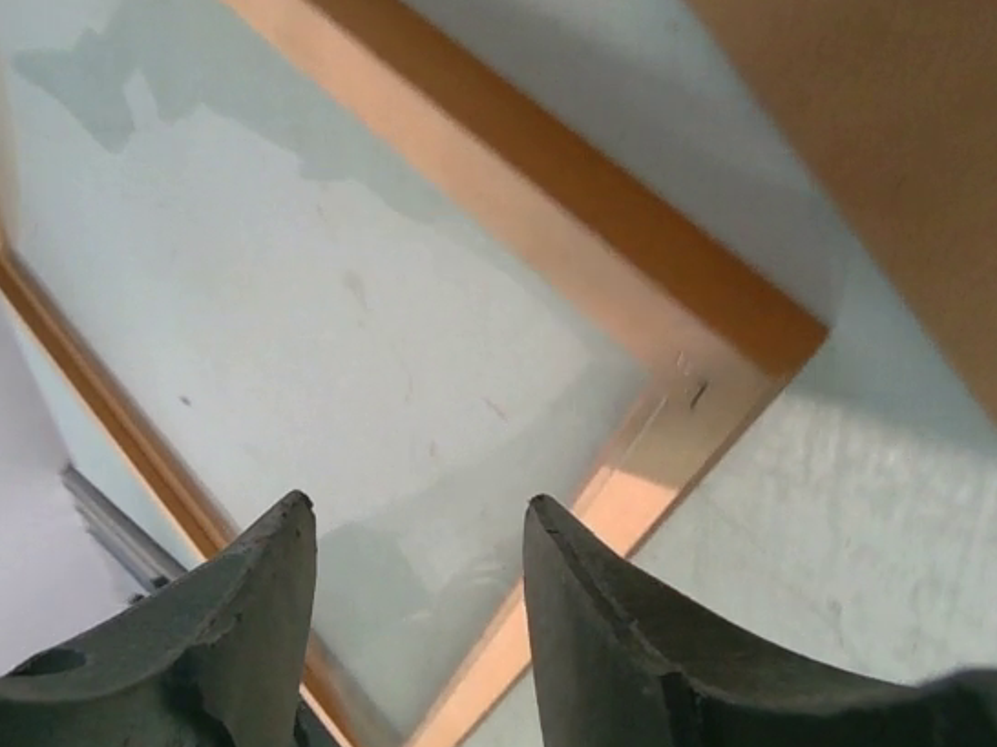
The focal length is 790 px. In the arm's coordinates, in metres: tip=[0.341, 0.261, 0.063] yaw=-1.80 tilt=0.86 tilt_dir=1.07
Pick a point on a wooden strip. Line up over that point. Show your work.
Wooden strip: pixel (976, 101)
Going straight down, the gripper lands at: (587, 397)
Error right in the image ≈ 0.050 m
Error up in the image ≈ 0.077 m
Image right, in the arm's axes = (cos(yaw), sin(yaw)) = (cos(-1.80), sin(-1.80)) = (-0.227, -0.974)
Image up, in the arm's axes = (-sin(yaw), cos(yaw)) = (0.974, -0.227)
Move = error right · image right + error up · image up = 0.050 · (-0.227, -0.974) + 0.077 · (0.974, -0.227) = (0.064, -0.066) m
Target = tip + move = (0.341, 0.261) + (0.064, -0.066) = (0.405, 0.195) m
Distance to move = √(0.064² + (-0.066)²) = 0.092 m
Lined up already (within 0.02 m)? 0.092 ≥ 0.02, so no
